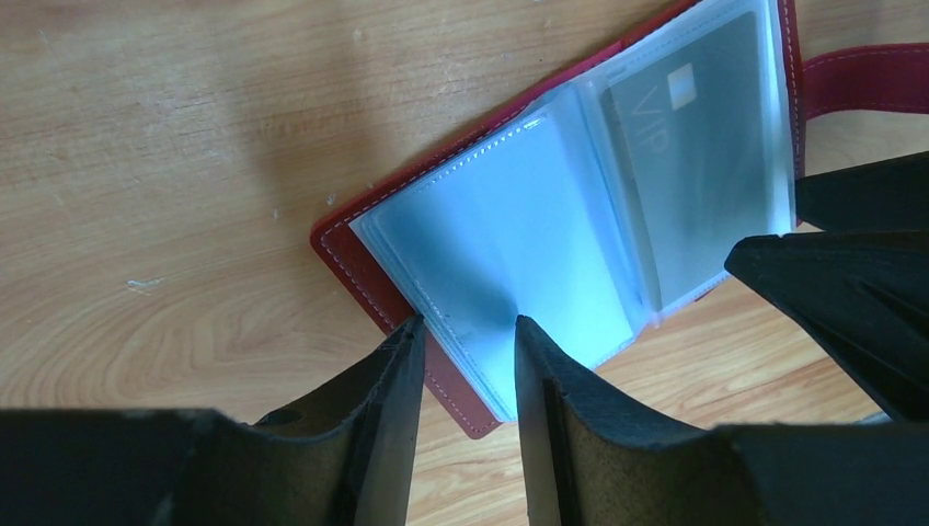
The distance from the fingertips to the grey credit card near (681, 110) is 9.1 cm.
To line up with the card holder near (572, 227), the gripper must shift right.
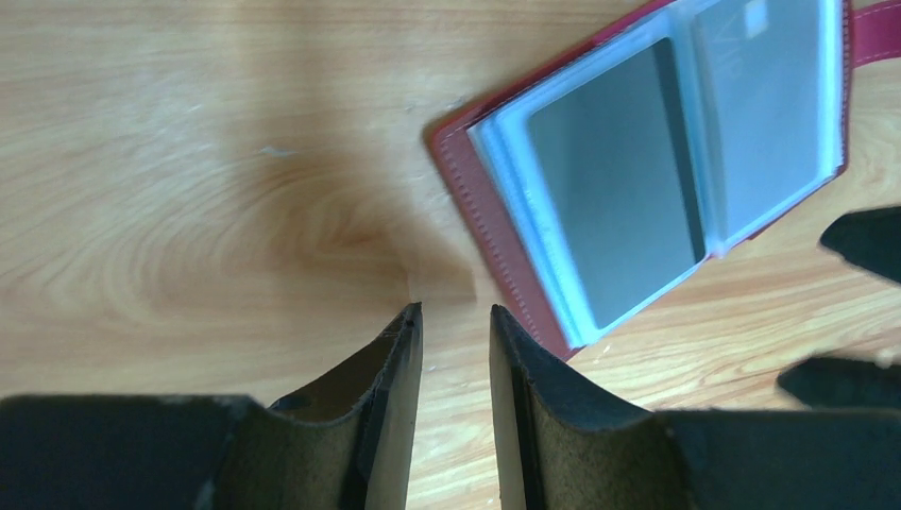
The distance from the fingertips to the card holder near (648, 149) is 8.3 cm.
